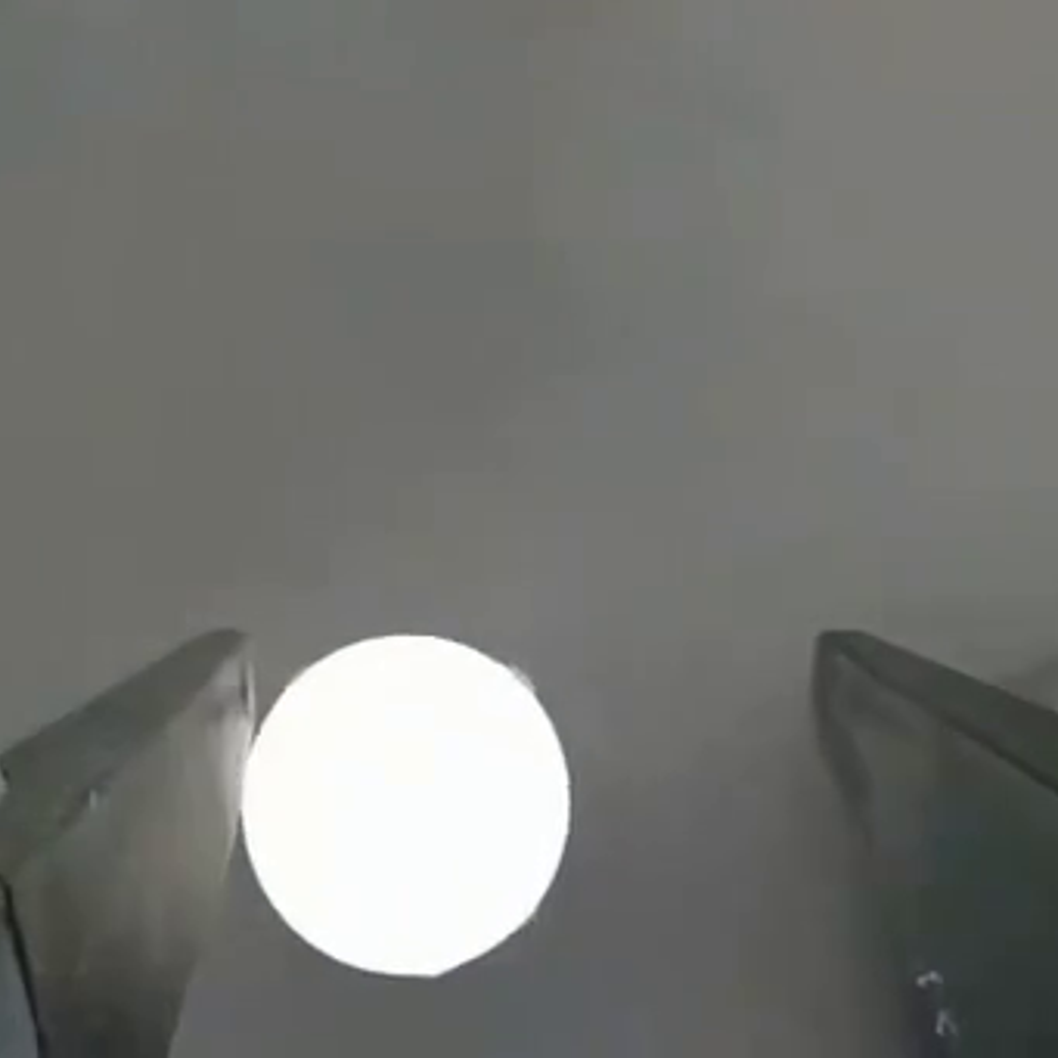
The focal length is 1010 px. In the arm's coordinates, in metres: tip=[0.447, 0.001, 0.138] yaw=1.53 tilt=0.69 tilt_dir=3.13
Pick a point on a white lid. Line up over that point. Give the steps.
White lid: at (407, 802)
Where the gripper would land: (519, 711)
Error right in the image ≈ -0.016 m
Error up in the image ≈ -0.012 m
Image right, in the arm's axes = (cos(yaw), sin(yaw)) = (cos(1.53), sin(1.53)) = (0.041, 0.999)
Image up, in the arm's axes = (-sin(yaw), cos(yaw)) = (-0.999, 0.041)
Move = error right × image right + error up × image up = -0.016 × (0.041, 0.999) + (-0.012) × (-0.999, 0.041) = (0.011, -0.016) m
Target = tip + move = (0.447, 0.001) + (0.011, -0.016) = (0.458, -0.015) m
Length of the move = √(0.011² + (-0.016)²) = 0.019 m
Lined up already (within 0.02 m)? 0.019 < 0.02, so yes
